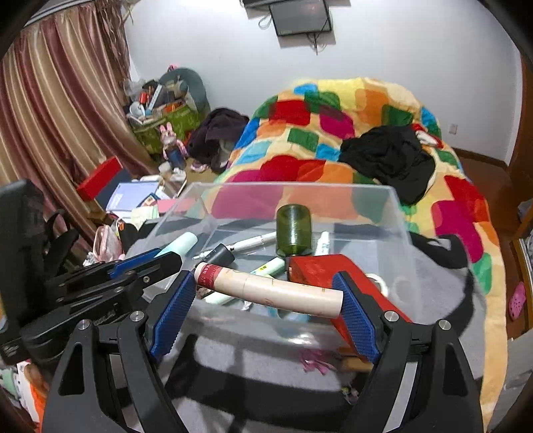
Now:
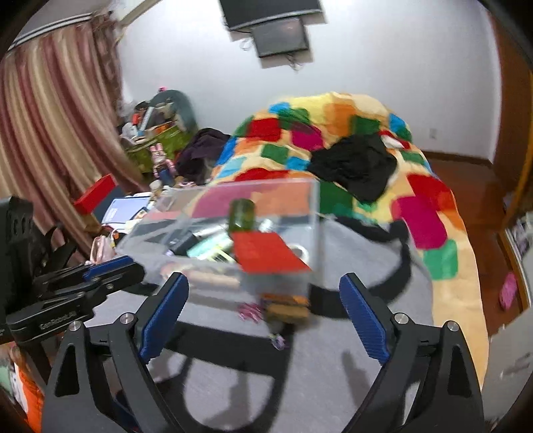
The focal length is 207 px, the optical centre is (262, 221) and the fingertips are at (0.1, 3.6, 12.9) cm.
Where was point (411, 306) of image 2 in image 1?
[471, 340]
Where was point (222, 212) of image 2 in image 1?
[255, 212]
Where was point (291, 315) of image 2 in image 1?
[370, 369]
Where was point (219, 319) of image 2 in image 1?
[270, 368]
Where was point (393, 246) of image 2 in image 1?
[460, 274]
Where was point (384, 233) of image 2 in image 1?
[447, 253]
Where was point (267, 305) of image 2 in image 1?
[341, 355]
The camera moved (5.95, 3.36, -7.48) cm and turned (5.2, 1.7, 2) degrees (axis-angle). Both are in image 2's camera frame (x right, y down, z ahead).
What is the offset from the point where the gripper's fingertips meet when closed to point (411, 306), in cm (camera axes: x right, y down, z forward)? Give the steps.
In image 1: (471, 340)
Lens distortion: too large to triangulate
Estimated depth ≈ 16.7 cm
Right of the camera ≈ 16.3 cm
Down from the camera ≈ 9.4 cm
Offset = (right, down, depth) - fingertips = (16.3, 9.4, 16.7) - (0.1, 3.6, 12.9) = (16.2, 5.8, 3.8) cm
Between the fingers? no
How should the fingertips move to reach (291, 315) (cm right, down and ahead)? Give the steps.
In image 1: (370, 369)
Lens distortion: too large to triangulate
Estimated depth ≈ 18.1 cm
Right of the camera ≈ 2.8 cm
Down from the camera ≈ 9.0 cm
Offset = (right, down, depth) - fingertips = (2.8, 9.0, 18.1) - (0.1, 3.6, 12.9) = (2.7, 5.4, 5.2) cm
Between the fingers? no
